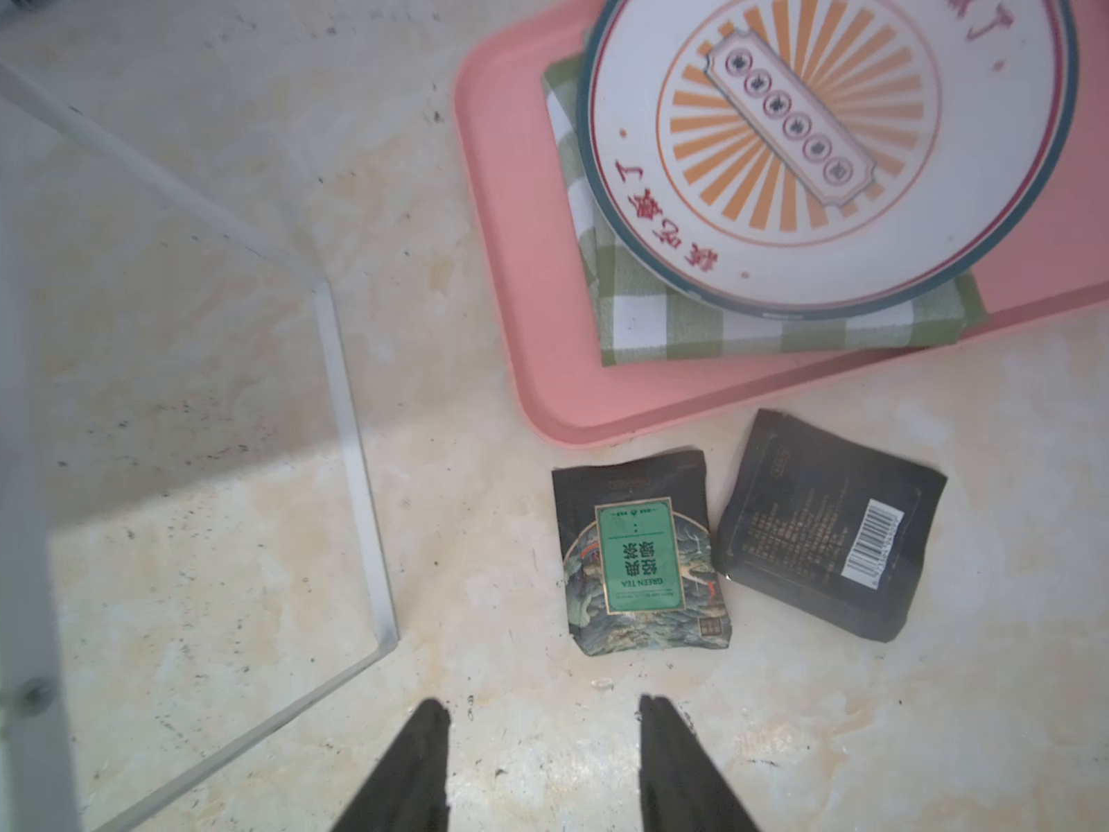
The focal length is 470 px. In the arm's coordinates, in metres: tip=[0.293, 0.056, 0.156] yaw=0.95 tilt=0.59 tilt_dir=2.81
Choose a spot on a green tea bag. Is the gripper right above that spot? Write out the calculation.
Green tea bag: pixel (640, 555)
Going straight down, the gripper lands at: (602, 582)
Gap right in the image ≈ 0.018 m
Gap up in the image ≈ 0.013 m
Image right, in the arm's axes = (cos(yaw), sin(yaw)) = (cos(0.95), sin(0.95)) = (0.582, 0.813)
Image up, in the arm's axes = (-sin(yaw), cos(yaw)) = (-0.813, 0.582)
Move = gap right · image right + gap up · image up = 0.018 · (0.582, 0.813) + 0.013 · (-0.813, 0.582) = (0.000, 0.022) m
New position = tip + move = (0.293, 0.056) + (0.000, 0.022) = (0.293, 0.078) m
Distance to move = √(0.000² + 0.022²) = 0.022 m
Lined up (within 0.02 m)? 0.022 ≥ 0.02, so no
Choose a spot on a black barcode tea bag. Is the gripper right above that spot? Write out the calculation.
Black barcode tea bag: pixel (827, 525)
Going straight down, the gripper lands at: (602, 582)
Gap right in the image ≈ 0.103 m
Gap up in the image ≈ 0.028 m
Image right, in the arm's axes = (cos(yaw), sin(yaw)) = (cos(0.95), sin(0.95)) = (0.582, 0.813)
Image up, in the arm's axes = (-sin(yaw), cos(yaw)) = (-0.813, 0.582)
Move = gap right · image right + gap up · image up = 0.103 · (0.582, 0.813) + 0.028 · (-0.813, 0.582) = (0.037, 0.100) m
New position = tip + move = (0.293, 0.056) + (0.037, 0.100) = (0.330, 0.156) m
Distance to move = √(0.037² + 0.100²) = 0.107 m
Lined up (within 0.02 m)? 0.107 ≥ 0.02, so no
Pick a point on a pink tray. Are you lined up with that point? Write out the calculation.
Pink tray: pixel (518, 288)
Going straight down, the gripper lands at: (602, 582)
Gap right in the image ≈ -0.043 m
Gap up in the image ≈ 0.141 m
Image right, in the arm's axes = (cos(yaw), sin(yaw)) = (cos(0.95), sin(0.95)) = (0.582, 0.813)
Image up, in the arm's axes = (-sin(yaw), cos(yaw)) = (-0.813, 0.582)
Move = gap right · image right + gap up · image up = -0.043 · (0.582, 0.813) + 0.141 · (-0.813, 0.582) = (-0.140, 0.047) m
New position = tip + move = (0.293, 0.056) + (-0.140, 0.047) = (0.153, 0.103) m
Distance to move = √((-0.140)² + 0.047²) = 0.148 m
Lined up (within 0.02 m)? 0.148 ≥ 0.02, so no
